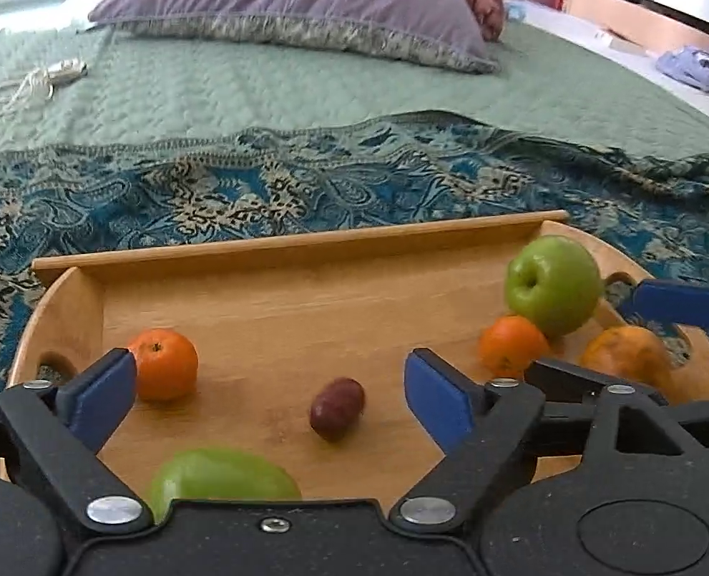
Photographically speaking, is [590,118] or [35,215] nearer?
[35,215]

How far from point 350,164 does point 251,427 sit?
11.30 inches

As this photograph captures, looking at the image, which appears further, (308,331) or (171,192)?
(171,192)

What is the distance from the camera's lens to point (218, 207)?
14.93 inches

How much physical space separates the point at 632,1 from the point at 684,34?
0.771 ft

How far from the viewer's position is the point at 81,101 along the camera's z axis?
52.2cm

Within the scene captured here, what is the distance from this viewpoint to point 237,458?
0.163 meters

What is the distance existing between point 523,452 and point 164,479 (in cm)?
11.5

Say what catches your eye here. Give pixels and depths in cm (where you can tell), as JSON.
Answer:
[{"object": "oval-ended tray", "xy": [277, 305], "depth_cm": 29.9}, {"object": "small orange mandarin", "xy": [165, 362], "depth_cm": 22.4}, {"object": "coiled white cable", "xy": [28, 90]}, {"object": "small dark red plum", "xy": [338, 408], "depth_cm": 23.1}, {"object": "green apple", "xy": [552, 286], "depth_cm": 27.6}, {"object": "green quilted bedspread", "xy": [277, 90], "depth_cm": 61.4}]

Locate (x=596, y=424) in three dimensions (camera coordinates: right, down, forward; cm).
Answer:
(4.2, 2.4, 8.3)

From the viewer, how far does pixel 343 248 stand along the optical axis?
331 mm

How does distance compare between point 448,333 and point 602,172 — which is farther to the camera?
point 602,172

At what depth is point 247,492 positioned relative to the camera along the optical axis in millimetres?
153

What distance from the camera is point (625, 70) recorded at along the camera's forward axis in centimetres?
90.6

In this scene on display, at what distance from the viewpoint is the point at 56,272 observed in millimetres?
272

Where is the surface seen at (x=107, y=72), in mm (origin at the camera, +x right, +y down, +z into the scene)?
(-332, -292, 629)

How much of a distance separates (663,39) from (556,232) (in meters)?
1.211

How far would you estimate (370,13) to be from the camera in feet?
2.438
